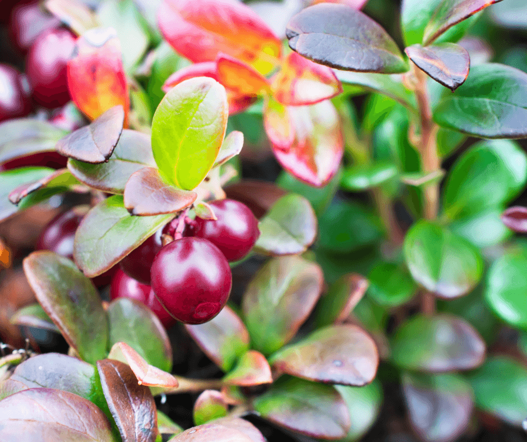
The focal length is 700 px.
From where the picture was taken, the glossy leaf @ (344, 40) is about 3 inches away.
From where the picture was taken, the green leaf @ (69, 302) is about 3 inches away.
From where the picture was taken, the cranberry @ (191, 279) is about 3 inches away.
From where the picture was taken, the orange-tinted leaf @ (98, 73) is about 3 inches away.
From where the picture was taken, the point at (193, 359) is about 4 inches away.
